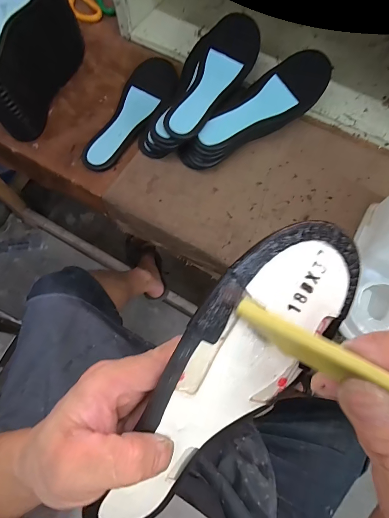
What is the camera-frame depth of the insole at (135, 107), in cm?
50.9
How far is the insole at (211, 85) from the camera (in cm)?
46.1
